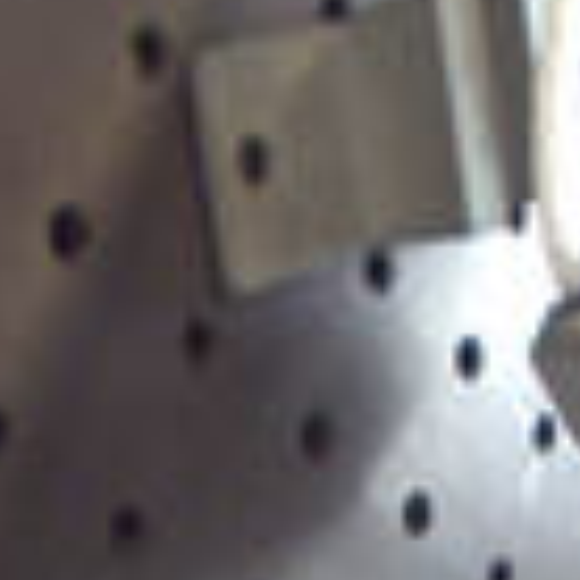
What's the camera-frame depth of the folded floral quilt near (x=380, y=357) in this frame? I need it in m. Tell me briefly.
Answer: I can't see the folded floral quilt here.
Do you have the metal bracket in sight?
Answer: Yes.
